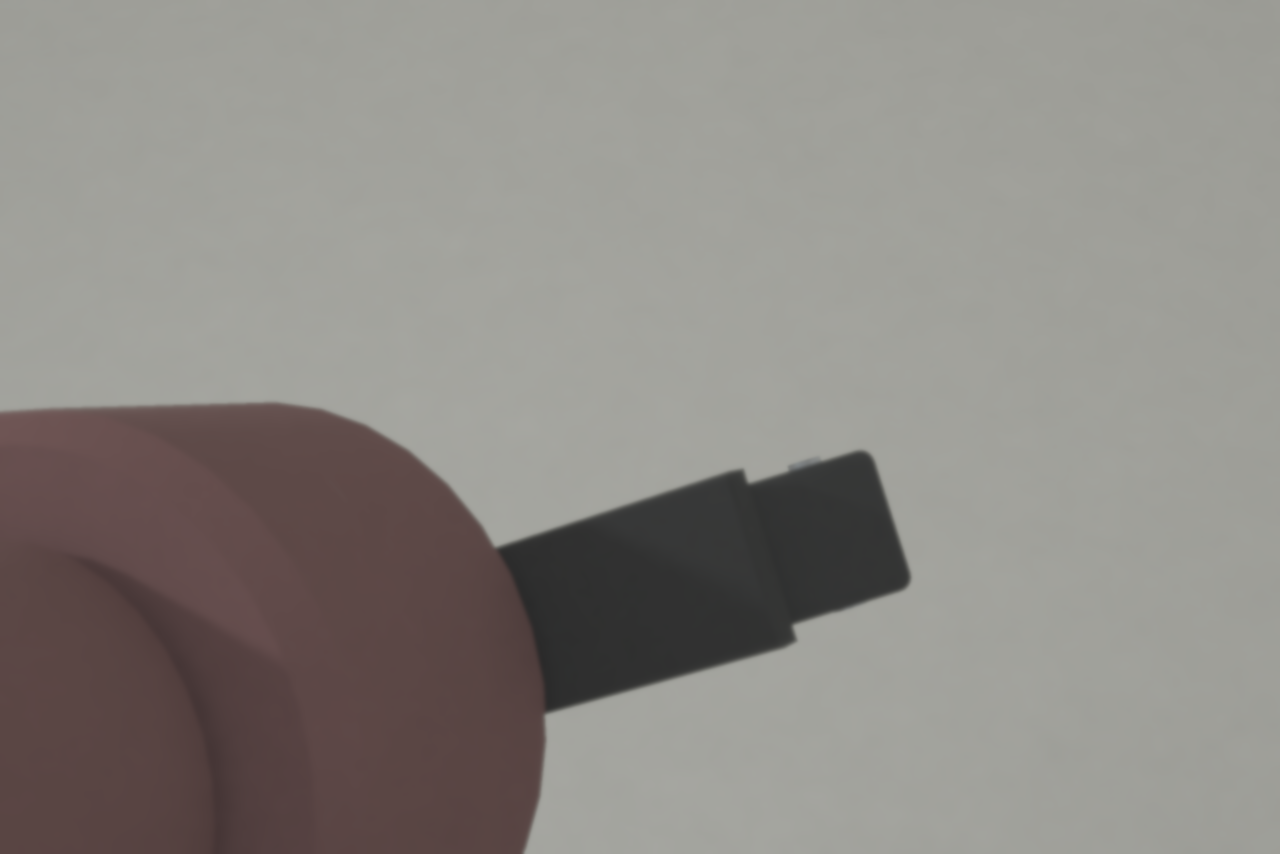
Q: Say whether the surface at column 583, row 696 sits closer to the lens than the surface at column 588, row 258 does.
A: Yes
Q: Would the surface at column 107, row 275 be more than 4 meters from the camera in this shot?
A: No
Q: For this image, determine the depth of the surface at column 215, row 597. [m] Reply in plain English.
A: I'd say 0.15 meters.
Q: Tell me whether the surface at column 1125, row 679 is closer to the camera than the surface at column 431, row 603.
A: No
Q: distance camera the surface at column 994, row 489
[m] Reply in plain English.
A: It's 1.53 meters away.
Q: Estimate the real-world distance between the surface at column 994, row 489 and the surface at column 1125, row 679. [m] Reply in plain English.
A: Somewhere around 0.24 meters.
